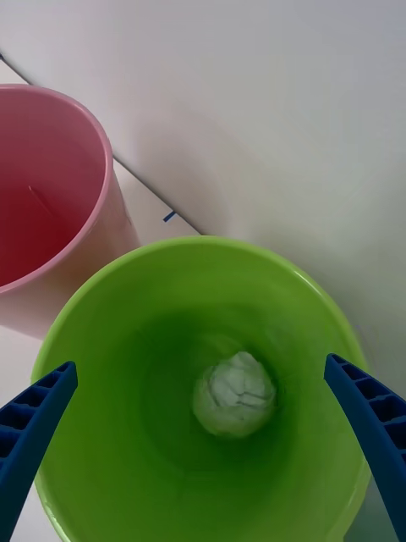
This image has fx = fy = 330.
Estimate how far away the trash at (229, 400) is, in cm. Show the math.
Real span ≈ 7.1 cm
Endpoints: (197, 419), (270, 378)
Span in the image = sqrt((270 - 197)^2 + (419 - 378)^2) = 84 px
Distance from the camera = focal length * real span / span in the image = 330 * 7.1 / 84 = 27.9 cm
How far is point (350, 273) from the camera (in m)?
0.28
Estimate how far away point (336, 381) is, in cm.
12.7
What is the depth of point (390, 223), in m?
0.22
